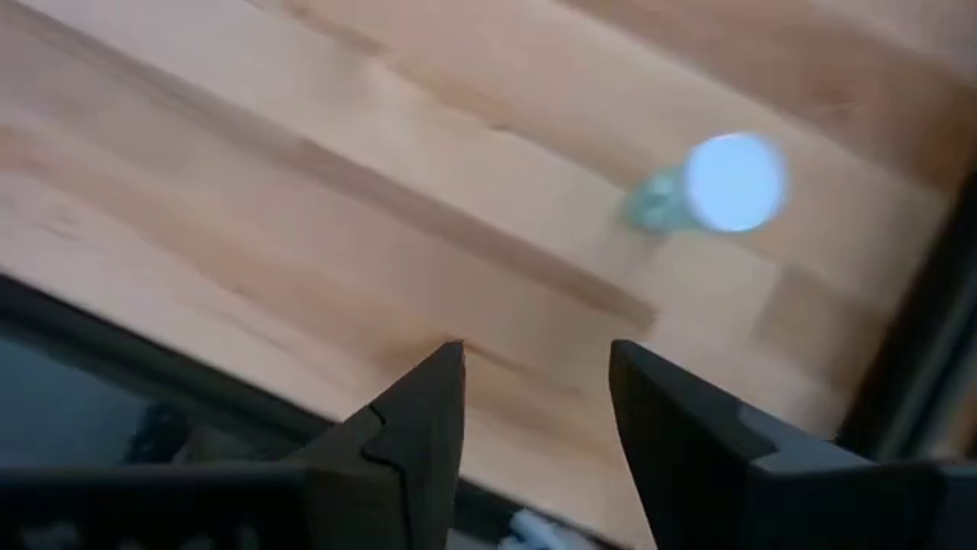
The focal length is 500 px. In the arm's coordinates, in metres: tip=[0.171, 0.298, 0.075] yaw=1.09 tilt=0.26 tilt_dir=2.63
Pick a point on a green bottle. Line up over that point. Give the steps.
Green bottle: pixel (716, 188)
Going straight down, the gripper lands at: (524, 301)
Gap right in the picture ≈ 0.047 m
Gap up in the picture ≈ 0.039 m
Picture right, in the arm's axes = (cos(yaw), sin(yaw)) = (cos(1.09), sin(1.09)) = (0.462, 0.887)
Picture up, in the arm's axes = (-sin(yaw), cos(yaw)) = (-0.887, 0.462)
Move = gap right × picture right + gap up × picture up = 0.047 × (0.462, 0.887) + 0.039 × (-0.887, 0.462) = (-0.013, 0.060) m
New position = tip + move = (0.171, 0.298) + (-0.013, 0.060) = (0.158, 0.358) m
Distance to move = √((-0.013)² + 0.060²) = 0.061 m
Lined up before moving (within 0.02 m)? 0.061 ≥ 0.02, so no
